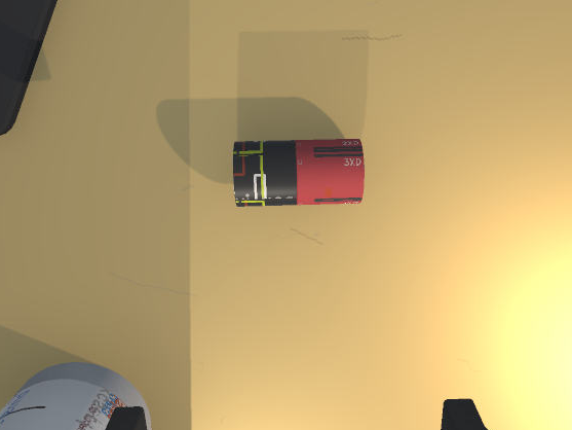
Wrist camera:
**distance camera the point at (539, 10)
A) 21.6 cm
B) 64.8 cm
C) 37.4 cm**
A

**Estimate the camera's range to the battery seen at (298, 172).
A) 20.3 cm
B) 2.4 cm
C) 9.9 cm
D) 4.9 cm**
A

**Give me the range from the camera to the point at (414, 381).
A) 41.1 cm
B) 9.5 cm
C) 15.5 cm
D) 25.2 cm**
D

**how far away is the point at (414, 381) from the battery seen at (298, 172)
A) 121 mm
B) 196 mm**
A

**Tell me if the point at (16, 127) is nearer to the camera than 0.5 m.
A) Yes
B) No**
A

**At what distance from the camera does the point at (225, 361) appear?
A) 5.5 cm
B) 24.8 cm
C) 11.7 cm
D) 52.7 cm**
B

